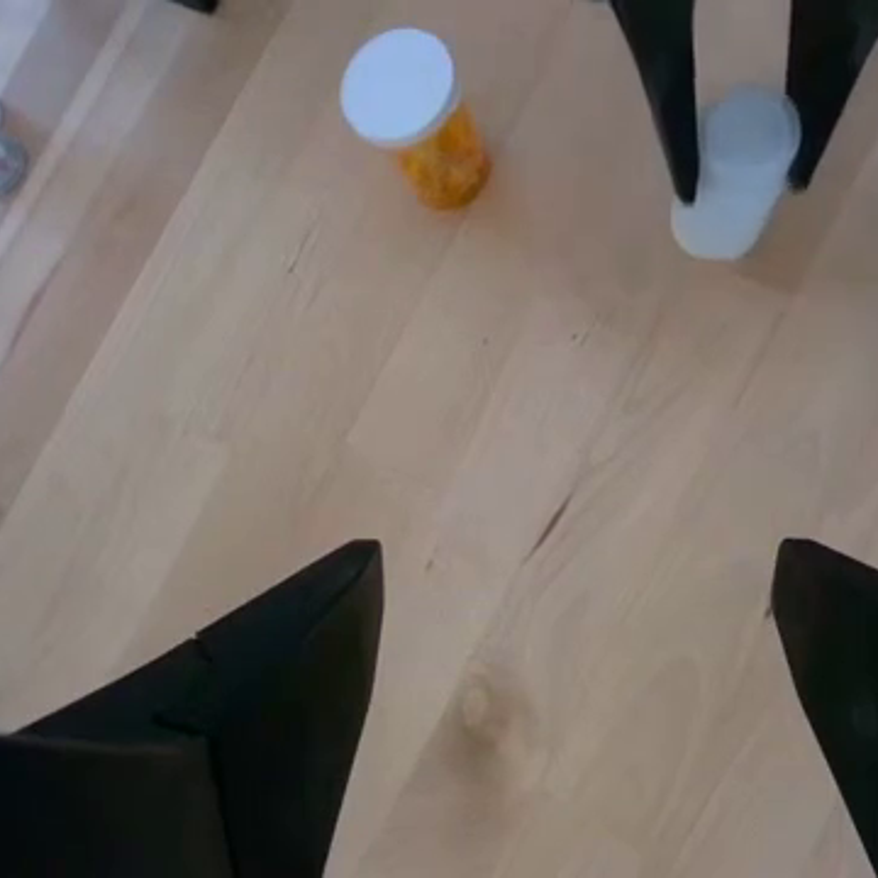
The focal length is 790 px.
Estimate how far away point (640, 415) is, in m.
0.317
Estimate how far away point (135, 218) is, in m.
0.394
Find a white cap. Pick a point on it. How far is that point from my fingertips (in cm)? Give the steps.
Where the fingertips would meet: at (575, 584), depth: about 11.0 cm
White cap: at (401, 96), depth: about 29.2 cm
Ahead = object depth - fingertip depth = 29.2 - 11.0 = 18.2 cm
Right of the fingertips: about -4.8 cm
Down from the fingertips: about -14.9 cm
Distance = sqrt(ahead^2 + right^2 + down^2) = sqrt(18.2^2 + (-4.8)^2 + (-14.9)^2) = 24.0 cm
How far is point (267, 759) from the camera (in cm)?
7.2
